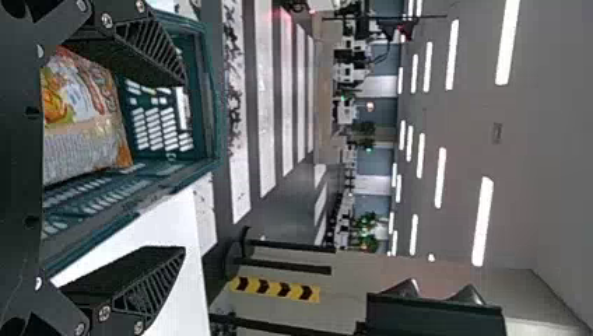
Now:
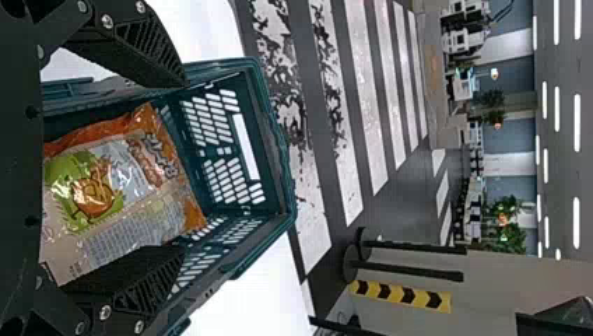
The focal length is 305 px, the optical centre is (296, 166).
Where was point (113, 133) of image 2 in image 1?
[65, 56]
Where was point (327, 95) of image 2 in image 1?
[229, 95]
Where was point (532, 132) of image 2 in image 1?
[391, 160]
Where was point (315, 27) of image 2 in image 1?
[225, 26]
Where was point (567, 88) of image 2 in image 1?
[417, 128]
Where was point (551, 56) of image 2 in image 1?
[409, 101]
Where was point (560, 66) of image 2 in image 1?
[414, 110]
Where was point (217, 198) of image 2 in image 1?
[142, 144]
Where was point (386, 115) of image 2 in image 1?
[280, 125]
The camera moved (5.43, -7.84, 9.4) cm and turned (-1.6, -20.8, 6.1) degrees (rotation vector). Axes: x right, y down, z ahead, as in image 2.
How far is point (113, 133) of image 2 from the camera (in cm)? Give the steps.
Same point in image 1: (65, 56)
Lens distortion: small
With the camera's turn undone = (65, 56) rotated by (1.6, 20.8, -6.1) degrees = (197, 82)
Parallax in x = 197 - 113 = 84 px
Pixels from centre = 197 - 296 = -99 px
Depth = (focal length * move right - pixels from centre * move ahead) / parallax = (305 * 5.43 - (-99) * 9.4) / 84 = (1656.15 - (-930.6)) / 84 = 2586.75 / 84 = 30.8 cm
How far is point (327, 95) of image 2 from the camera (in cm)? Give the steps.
Same point in image 1: (229, 95)
Lens distortion: small
With the camera's turn undone = (229, 95) rotated by (1.6, 20.8, -6.1) degrees = (333, 89)
Parallax in x = 333 - 327 = 6 px, too small to triangulate
Depth by eye: about 246.4 cm
